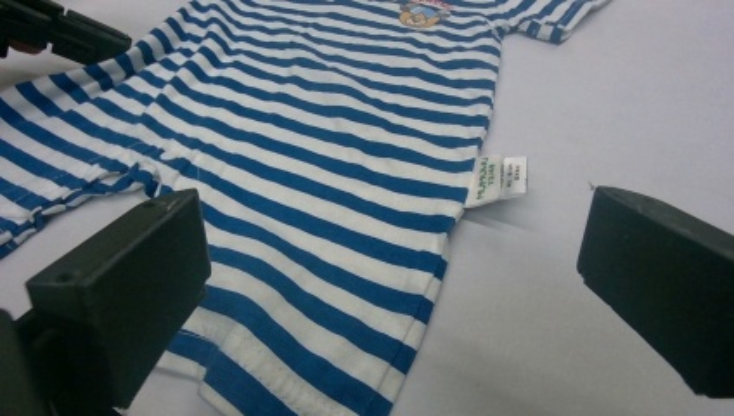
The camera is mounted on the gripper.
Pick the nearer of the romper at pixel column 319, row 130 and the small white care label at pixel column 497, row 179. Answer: small white care label
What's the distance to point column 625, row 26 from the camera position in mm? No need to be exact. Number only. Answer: 266
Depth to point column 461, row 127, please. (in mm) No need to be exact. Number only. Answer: 203
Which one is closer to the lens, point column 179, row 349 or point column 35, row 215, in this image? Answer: point column 179, row 349
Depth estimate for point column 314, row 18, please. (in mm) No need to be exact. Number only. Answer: 311
